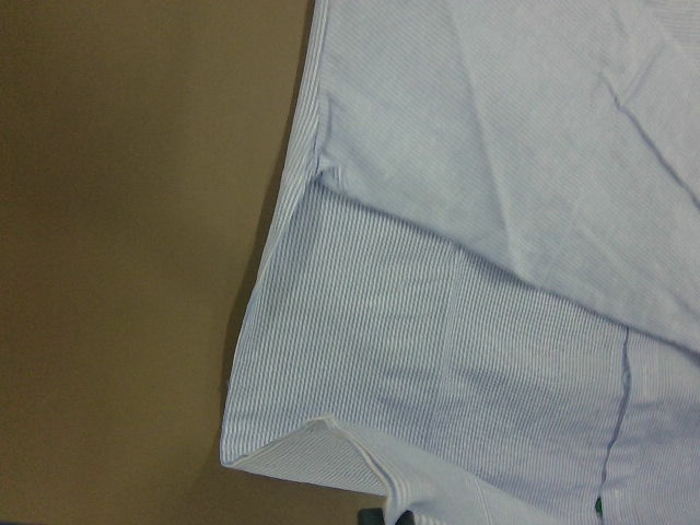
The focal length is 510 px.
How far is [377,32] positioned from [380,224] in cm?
11.0

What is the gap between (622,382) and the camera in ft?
1.14

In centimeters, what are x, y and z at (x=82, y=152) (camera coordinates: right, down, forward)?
(-14.0, -5.9, 26.6)

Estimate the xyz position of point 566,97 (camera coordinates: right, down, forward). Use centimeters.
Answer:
(13.6, -10.6, 32.0)

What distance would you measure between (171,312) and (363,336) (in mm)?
112

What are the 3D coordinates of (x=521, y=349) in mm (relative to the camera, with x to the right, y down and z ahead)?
(109, 54, 325)

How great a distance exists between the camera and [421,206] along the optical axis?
308mm

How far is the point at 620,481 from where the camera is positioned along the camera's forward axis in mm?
360

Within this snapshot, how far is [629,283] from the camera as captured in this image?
0.34 meters

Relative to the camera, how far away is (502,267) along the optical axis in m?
0.32

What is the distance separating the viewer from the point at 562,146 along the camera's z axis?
0.32 meters

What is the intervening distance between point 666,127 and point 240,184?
281 mm

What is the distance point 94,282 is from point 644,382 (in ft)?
1.17

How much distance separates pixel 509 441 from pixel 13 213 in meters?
0.32

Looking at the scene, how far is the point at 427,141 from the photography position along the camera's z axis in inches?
11.97

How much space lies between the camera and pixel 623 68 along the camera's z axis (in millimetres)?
326

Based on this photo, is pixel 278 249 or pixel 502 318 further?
pixel 502 318

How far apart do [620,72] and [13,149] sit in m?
0.36

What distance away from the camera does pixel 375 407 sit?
31.5cm

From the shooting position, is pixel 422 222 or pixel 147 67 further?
pixel 422 222

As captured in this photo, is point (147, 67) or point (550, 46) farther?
point (550, 46)
